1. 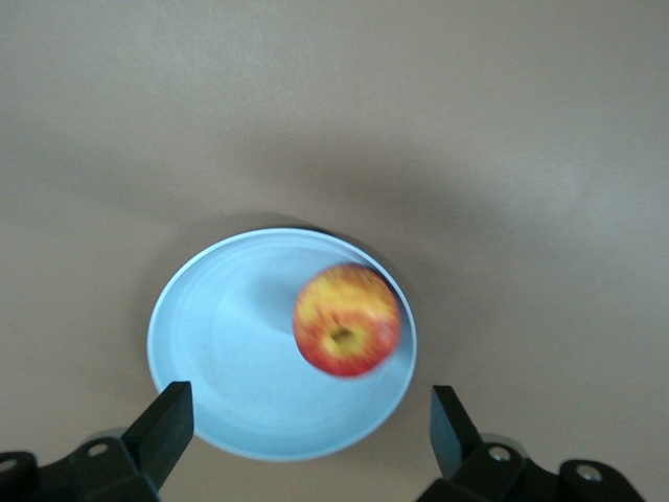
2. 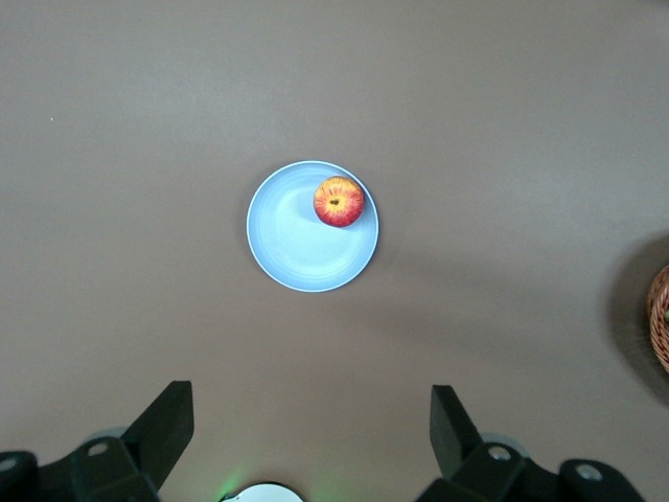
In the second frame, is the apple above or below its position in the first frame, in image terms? above
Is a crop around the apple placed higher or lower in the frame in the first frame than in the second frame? lower
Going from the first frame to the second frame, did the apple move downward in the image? no
